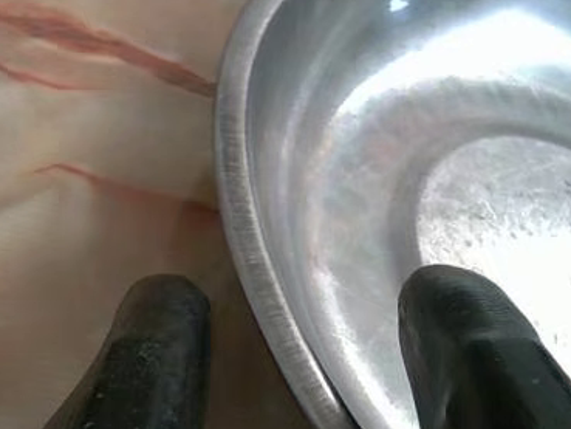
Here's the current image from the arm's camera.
farther from lens, pixel (550,51) or pixel (105,178): pixel (550,51)
camera-to-pixel (28,387) distance (cm): 10.2
true distance pixel (260,250) to pixel (105,178) (cm): 5.5
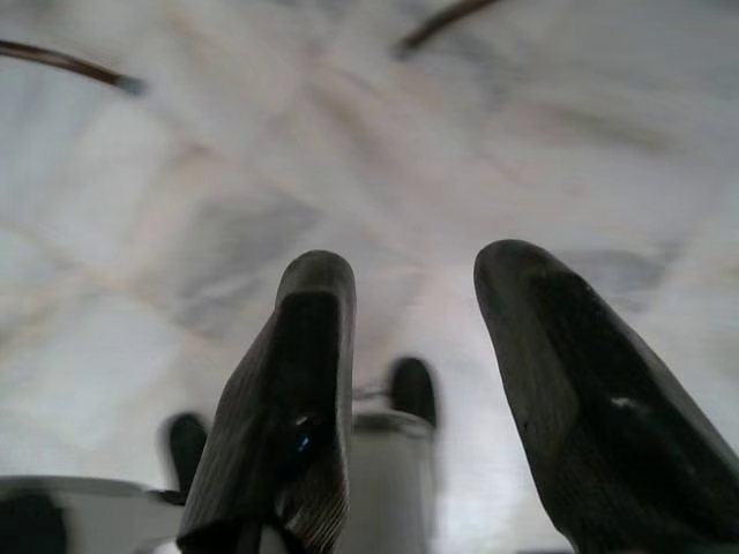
camera-to-pixel (247,302) distance (cm): 67.8
true distance pixel (389,336) to pixel (77,240) (cm): 52.8
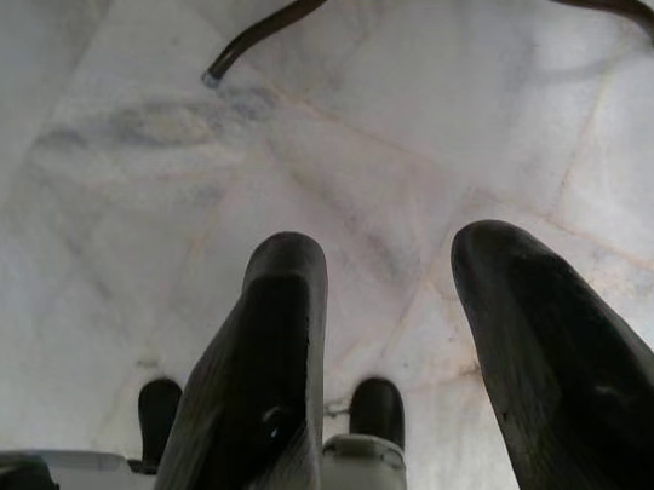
camera-to-pixel (380,261) distance (cm): 66.5
true distance pixel (102,201) to pixel (128,185) (cm): 4.8
